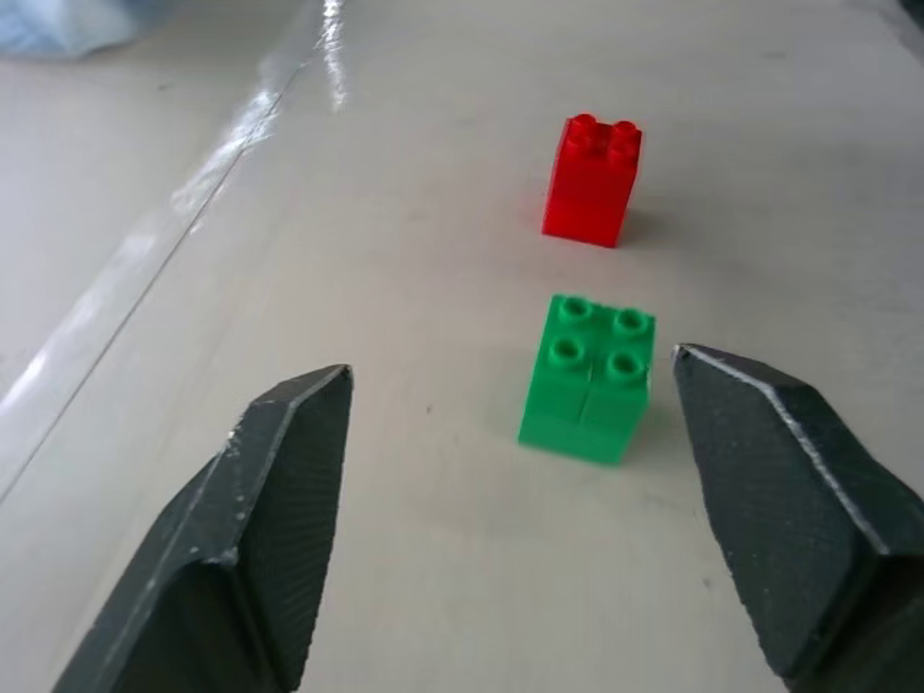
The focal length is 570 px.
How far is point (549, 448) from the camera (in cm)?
17.9
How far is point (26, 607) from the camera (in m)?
0.15
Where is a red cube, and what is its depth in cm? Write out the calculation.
Location: (594, 181)
Endpoints: (579, 242), (605, 124)
Span in pixels = sqrt((605 - 579)**2 + (242 - 124)**2) = 121 px
Physical span ~ 4.7 cm
Distance = focal length * physical span / span in pixels = 570 * 4.7 / 121 = 22.1 cm
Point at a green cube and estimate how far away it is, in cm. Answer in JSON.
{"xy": [591, 377], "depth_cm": 15.3}
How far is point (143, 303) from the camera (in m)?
0.22
